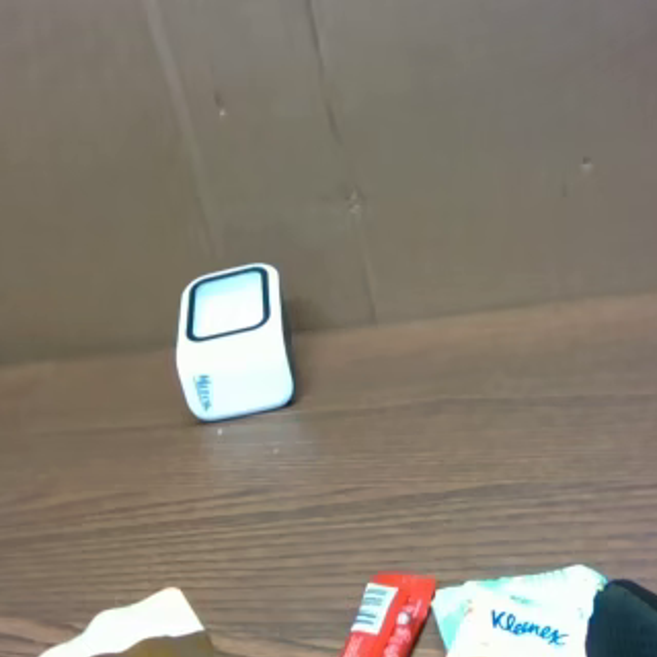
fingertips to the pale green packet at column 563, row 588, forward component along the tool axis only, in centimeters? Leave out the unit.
13.0

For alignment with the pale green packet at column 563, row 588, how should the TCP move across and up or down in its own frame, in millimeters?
right 113, then down 116

